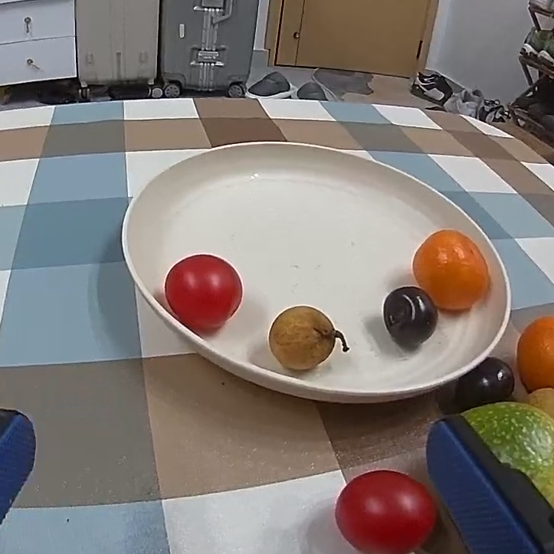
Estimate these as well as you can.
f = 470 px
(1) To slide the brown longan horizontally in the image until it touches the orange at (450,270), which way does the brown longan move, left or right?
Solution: right
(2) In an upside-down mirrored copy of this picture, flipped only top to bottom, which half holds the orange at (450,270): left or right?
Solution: right
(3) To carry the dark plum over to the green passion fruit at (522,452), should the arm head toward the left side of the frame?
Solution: no
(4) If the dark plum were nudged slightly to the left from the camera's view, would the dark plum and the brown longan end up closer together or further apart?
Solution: closer together
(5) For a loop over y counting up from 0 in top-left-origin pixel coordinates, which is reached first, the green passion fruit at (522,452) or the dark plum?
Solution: the dark plum
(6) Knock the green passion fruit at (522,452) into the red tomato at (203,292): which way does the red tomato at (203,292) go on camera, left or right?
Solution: left
